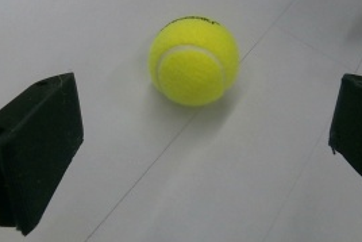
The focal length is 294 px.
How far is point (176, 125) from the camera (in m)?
0.23
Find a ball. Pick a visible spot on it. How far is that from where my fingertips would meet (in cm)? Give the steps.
Where the fingertips would meet: at (200, 101), depth ≈ 10.8 cm
Ball: at (193, 60), depth ≈ 19.2 cm
Ahead = object depth - fingertip depth = 19.2 - 10.8 = 8.4 cm
Right of the fingertips ≈ -0.1 cm
Down from the fingertips ≈ -3.0 cm
Distance = sqrt(ahead^2 + right^2 + down^2) = sqrt(8.4^2 + (-0.1)^2 + (-3.0)^2) = 8.9 cm
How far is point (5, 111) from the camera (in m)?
0.07
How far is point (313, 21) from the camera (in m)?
0.31
